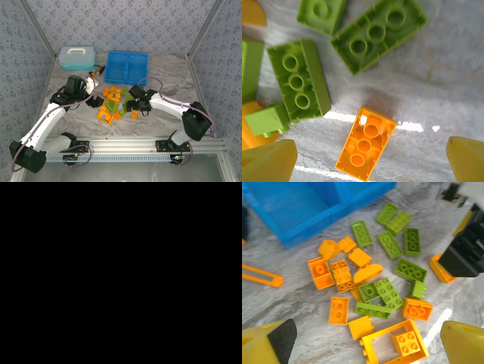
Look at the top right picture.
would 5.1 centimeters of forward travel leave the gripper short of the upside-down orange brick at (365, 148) no
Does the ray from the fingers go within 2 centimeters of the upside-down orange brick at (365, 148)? no
